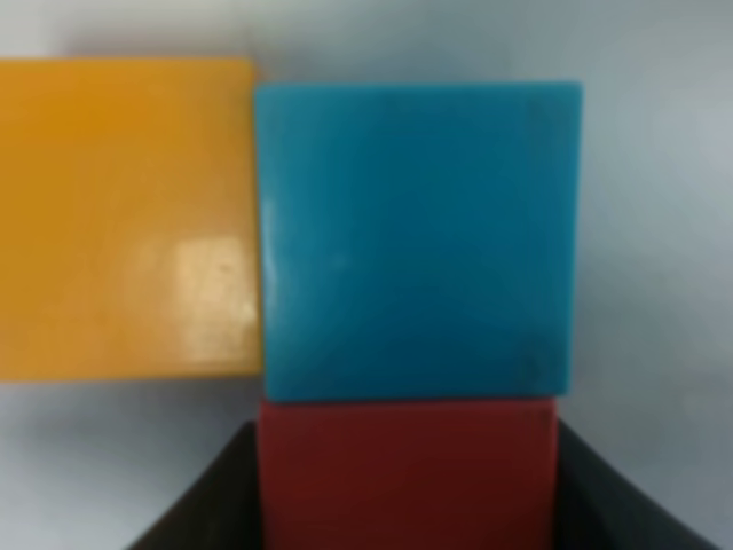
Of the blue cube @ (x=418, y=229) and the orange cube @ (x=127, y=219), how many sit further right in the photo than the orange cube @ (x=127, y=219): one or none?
one

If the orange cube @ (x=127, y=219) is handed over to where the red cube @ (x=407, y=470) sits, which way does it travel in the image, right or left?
right

